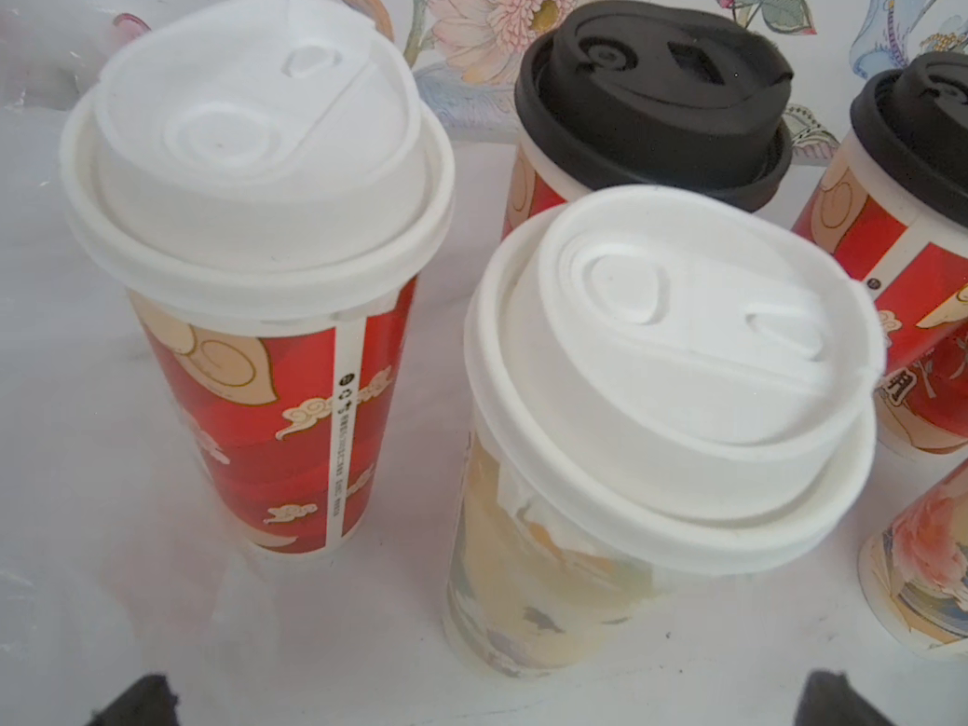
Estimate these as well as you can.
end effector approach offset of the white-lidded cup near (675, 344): 0.044 meters
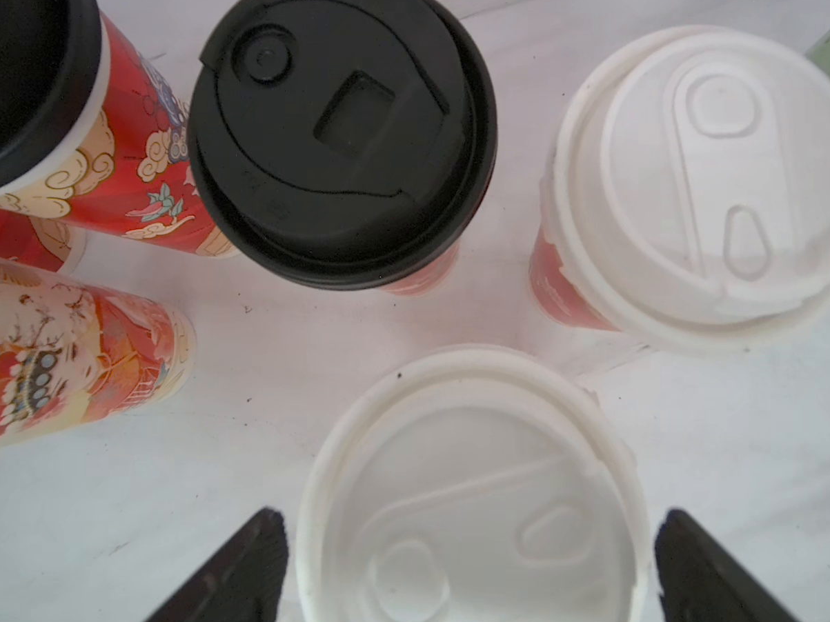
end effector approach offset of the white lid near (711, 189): 0.052 meters
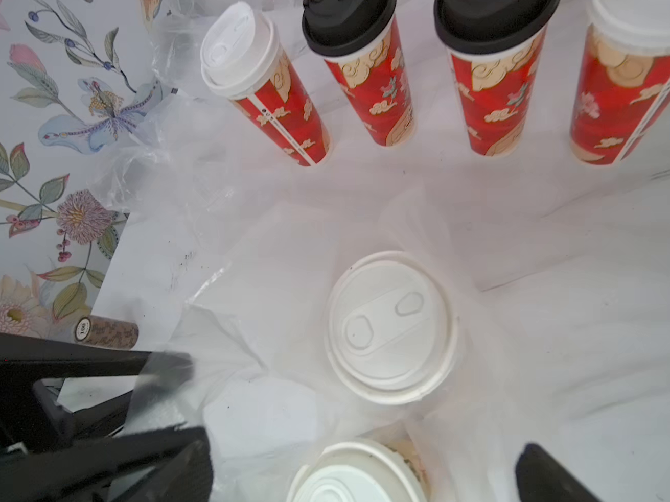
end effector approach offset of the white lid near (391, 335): 0.102 meters
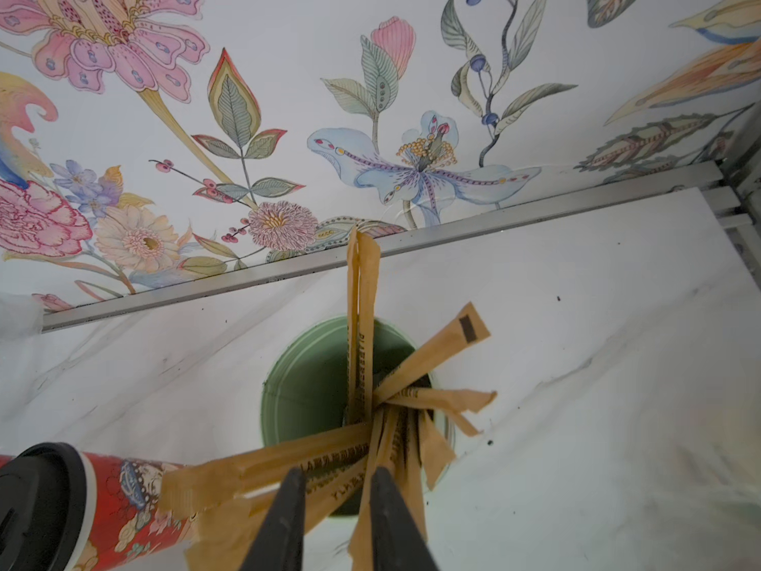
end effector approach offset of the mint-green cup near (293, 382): 0.113 meters
